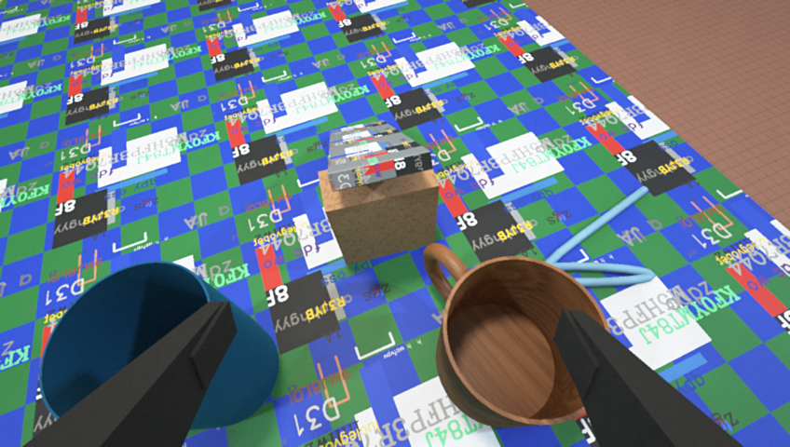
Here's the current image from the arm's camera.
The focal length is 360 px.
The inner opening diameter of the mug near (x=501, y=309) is 2.9 inches.
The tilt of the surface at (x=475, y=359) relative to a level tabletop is 0°.
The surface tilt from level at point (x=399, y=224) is 90°.
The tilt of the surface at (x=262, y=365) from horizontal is 87°.
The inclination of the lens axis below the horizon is 59°.
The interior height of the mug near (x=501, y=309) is 2.9 inches.
